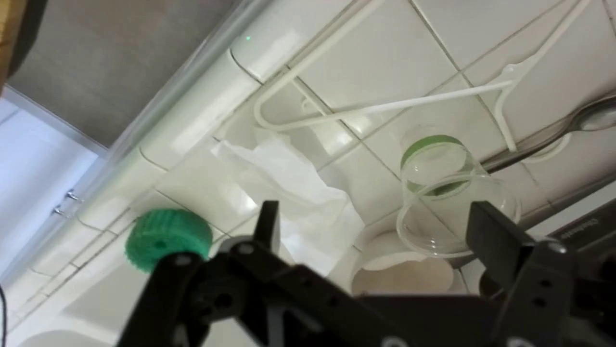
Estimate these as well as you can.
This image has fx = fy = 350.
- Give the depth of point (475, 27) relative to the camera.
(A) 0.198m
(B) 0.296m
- (B) 0.296m
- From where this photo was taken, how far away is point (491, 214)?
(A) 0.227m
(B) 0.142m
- (B) 0.142m
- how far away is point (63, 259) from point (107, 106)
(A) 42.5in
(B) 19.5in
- (A) 42.5in
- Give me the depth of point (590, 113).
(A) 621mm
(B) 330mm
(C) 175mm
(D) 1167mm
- (B) 330mm
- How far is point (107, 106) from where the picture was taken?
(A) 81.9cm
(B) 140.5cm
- (B) 140.5cm
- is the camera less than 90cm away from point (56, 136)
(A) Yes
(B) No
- (B) No
